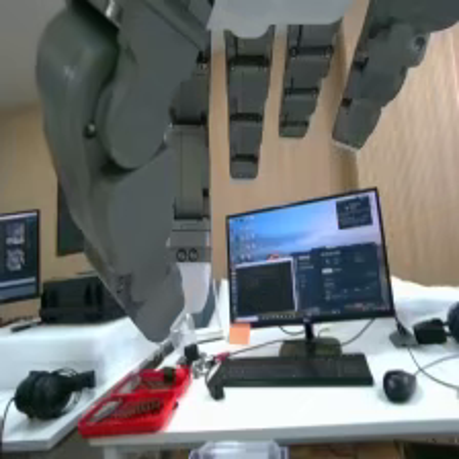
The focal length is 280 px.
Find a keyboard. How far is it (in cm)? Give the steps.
Position in the image: (347, 369)
Opposite edges: (218, 370), (369, 370)
Span in the image = 369 − 218 = 151 px
True span ≈ 42.4 cm
Distance from the camera = focal length × true span ÷ span in the image = 280 × 42.4 ÷ 151 = 78.6 cm
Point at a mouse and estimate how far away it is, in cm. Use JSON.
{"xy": [398, 384], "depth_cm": 60.9}
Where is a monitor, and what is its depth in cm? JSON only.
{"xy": [19, 232], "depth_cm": 163.2}
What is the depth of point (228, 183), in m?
2.762
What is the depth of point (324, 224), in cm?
96.3
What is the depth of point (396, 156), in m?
2.278
